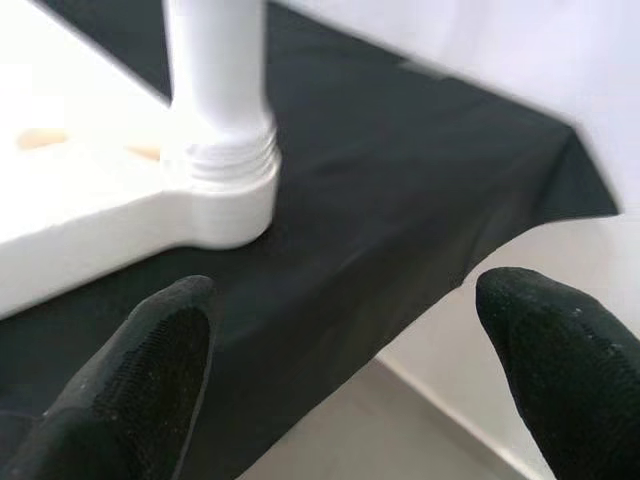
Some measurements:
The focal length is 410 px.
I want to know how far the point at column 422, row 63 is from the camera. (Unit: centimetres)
45.6 cm
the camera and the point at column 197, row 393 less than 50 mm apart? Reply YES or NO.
NO
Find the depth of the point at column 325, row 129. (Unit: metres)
0.307 m
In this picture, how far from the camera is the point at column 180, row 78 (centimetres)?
16.7 cm
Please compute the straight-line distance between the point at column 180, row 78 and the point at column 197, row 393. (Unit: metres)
0.134 m
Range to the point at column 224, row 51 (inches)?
6.0 in
